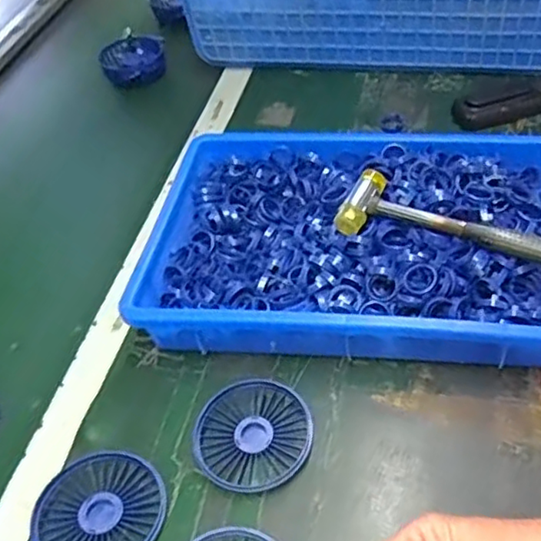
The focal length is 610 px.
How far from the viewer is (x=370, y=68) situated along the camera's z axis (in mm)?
792

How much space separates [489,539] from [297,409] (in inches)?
7.87

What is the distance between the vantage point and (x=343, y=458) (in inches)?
18.07

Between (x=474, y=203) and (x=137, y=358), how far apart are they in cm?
32.1

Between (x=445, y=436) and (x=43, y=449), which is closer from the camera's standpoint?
(x=445, y=436)

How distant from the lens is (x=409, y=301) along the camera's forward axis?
46.6cm

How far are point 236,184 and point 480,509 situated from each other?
1.253 feet

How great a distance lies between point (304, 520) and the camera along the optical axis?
1.419 ft

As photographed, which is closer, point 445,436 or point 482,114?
point 445,436

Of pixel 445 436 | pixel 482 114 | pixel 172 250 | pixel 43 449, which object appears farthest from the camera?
pixel 482 114

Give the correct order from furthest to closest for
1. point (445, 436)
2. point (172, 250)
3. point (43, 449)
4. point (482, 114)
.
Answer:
1. point (482, 114)
2. point (172, 250)
3. point (43, 449)
4. point (445, 436)

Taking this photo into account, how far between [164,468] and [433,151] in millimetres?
368

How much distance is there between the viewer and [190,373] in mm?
533

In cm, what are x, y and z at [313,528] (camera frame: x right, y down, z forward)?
(3.2, 18.3, 42.8)

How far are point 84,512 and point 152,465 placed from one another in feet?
0.176

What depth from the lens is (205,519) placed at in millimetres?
442

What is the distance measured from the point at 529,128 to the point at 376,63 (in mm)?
217

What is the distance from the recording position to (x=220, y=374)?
1.731 ft

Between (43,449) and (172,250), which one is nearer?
(43,449)

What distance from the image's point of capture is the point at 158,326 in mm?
511

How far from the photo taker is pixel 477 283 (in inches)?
18.52

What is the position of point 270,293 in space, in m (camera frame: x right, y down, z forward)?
(0.002, 0.021, 0.527)

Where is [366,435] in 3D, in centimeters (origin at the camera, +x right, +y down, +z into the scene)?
(7.6, 12.9, 46.8)
